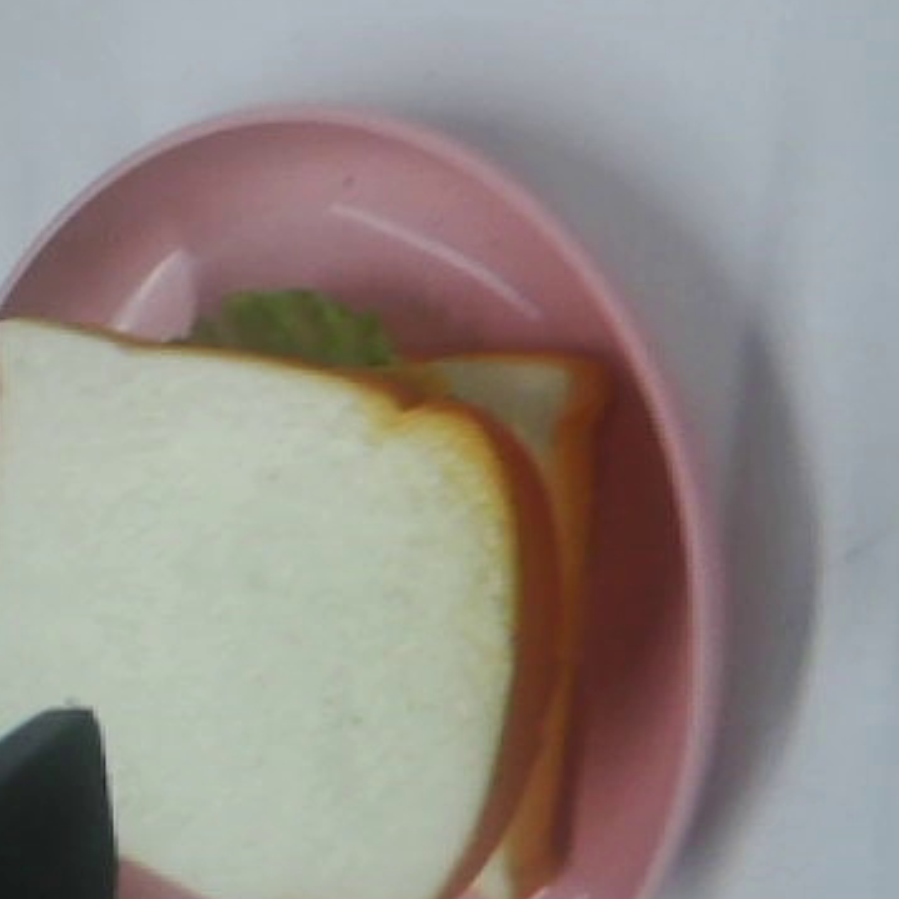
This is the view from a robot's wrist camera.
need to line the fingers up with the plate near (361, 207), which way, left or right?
Left!
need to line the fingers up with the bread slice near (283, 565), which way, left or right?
Left!
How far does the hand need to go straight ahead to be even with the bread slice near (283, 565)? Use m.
That'd be 0.11 m.
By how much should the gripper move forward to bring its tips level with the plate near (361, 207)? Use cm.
Estimated 18 cm.
